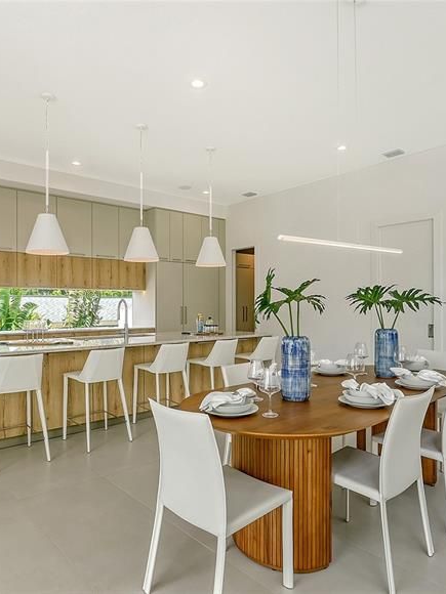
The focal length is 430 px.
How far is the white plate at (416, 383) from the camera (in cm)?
260.4
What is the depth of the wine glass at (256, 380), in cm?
248.2
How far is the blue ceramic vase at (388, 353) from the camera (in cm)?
298.2
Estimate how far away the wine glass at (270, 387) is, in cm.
227.7
